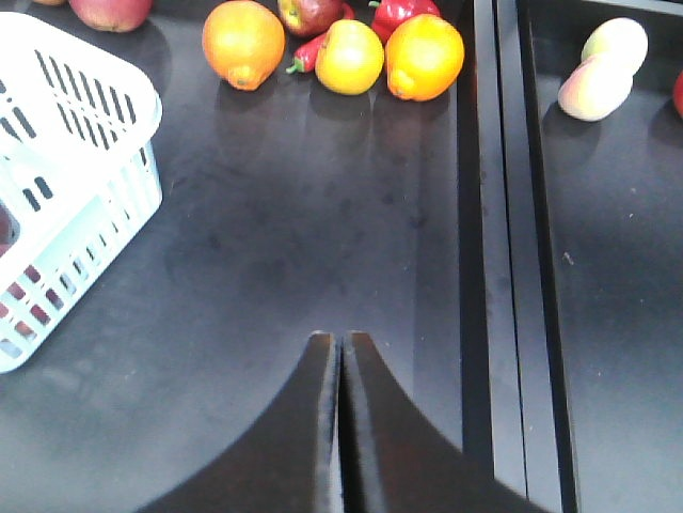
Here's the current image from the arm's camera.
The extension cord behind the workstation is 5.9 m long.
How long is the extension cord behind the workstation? The extension cord is 5.9 m long.
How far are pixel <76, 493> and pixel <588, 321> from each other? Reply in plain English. Pixel <76, 493> and pixel <588, 321> are 0.47 m apart.
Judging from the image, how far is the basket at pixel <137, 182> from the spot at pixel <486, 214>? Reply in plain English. The vector from the basket at pixel <137, 182> to the spot at pixel <486, 214> has a length of 0.32 m.
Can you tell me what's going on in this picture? A dark gripper reaches over a black surface with colorful fruits and red peppers along the far edge, a white slotted basket on the left, and more round produce on the right beyond a raised dark edge.
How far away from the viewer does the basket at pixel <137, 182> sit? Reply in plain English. The estimated depth of the basket at pixel <137, 182> from the camera is 0.48 m.
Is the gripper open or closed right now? The gripper looks closed, with its two fingers nearly touching.
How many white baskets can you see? There is one white basket.
